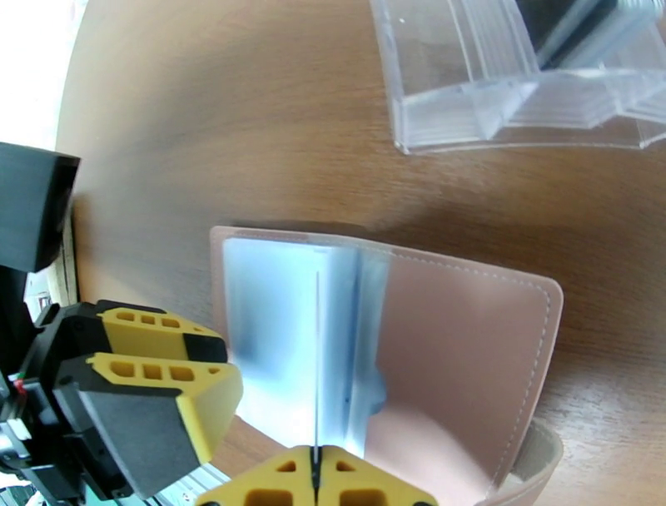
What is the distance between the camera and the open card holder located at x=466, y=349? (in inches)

3.6 inches

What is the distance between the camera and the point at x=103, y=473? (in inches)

4.0 inches

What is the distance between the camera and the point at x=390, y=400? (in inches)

4.4 inches

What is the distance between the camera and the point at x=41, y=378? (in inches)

3.4 inches

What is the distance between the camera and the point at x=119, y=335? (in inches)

5.2 inches

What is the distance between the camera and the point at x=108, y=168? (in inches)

9.8 inches

